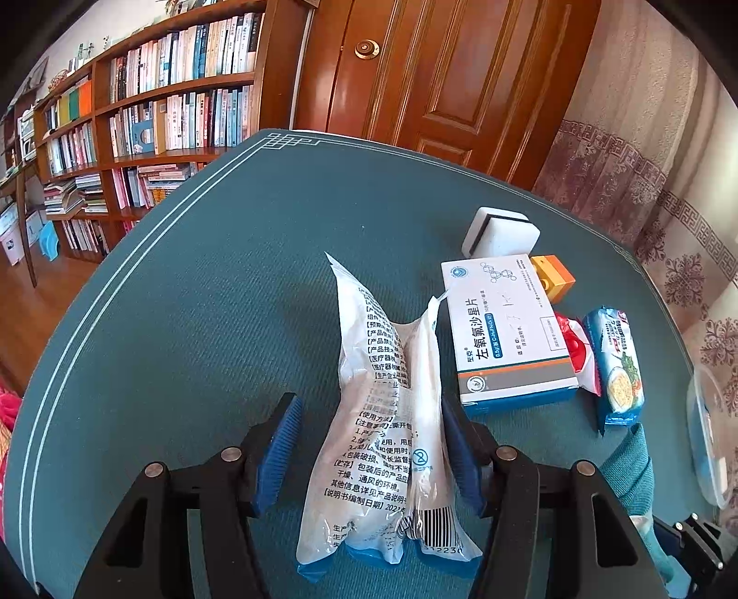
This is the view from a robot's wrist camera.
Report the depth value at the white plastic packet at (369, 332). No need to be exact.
11 centimetres
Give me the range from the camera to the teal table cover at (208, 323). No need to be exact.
14 centimetres
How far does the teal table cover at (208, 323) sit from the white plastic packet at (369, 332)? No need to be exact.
10 centimetres
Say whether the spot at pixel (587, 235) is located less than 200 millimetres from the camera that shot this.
no
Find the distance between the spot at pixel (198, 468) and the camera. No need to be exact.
7 centimetres
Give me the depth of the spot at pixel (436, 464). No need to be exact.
9 centimetres
